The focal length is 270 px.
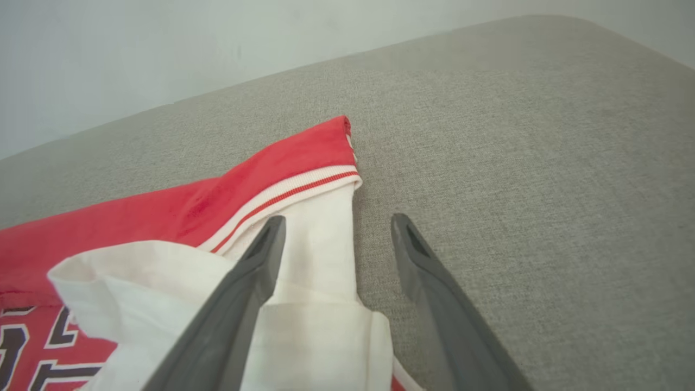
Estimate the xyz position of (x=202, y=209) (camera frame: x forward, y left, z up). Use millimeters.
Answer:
(175, 97, 4)

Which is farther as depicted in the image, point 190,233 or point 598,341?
point 190,233

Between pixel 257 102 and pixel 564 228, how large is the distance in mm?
277

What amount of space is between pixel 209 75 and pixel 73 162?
0.978 feet

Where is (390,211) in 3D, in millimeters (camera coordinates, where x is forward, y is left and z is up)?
(150, -24, 3)

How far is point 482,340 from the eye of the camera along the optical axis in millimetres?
61

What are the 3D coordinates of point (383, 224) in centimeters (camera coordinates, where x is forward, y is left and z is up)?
(14.6, -1.9, -0.4)

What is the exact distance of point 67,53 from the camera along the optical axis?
1.476 ft

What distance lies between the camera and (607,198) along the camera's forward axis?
12.8 cm

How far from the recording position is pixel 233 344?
67 millimetres

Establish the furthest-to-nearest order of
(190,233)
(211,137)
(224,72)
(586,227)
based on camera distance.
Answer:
(224,72)
(211,137)
(190,233)
(586,227)

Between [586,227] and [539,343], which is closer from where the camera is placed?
[539,343]

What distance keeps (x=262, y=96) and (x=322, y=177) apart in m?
0.192

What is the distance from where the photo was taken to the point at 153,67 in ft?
1.565

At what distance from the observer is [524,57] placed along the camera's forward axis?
0.231 metres

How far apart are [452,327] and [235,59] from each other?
564 mm

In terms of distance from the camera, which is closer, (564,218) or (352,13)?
(564,218)

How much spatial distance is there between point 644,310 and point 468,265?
0.066 metres

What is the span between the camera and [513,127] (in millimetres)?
170

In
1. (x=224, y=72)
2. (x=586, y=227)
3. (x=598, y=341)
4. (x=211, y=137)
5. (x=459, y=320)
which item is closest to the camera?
(x=459, y=320)

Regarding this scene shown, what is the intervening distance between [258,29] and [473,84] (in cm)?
40.4

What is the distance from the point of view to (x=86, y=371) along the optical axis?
126 mm

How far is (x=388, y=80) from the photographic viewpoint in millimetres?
241
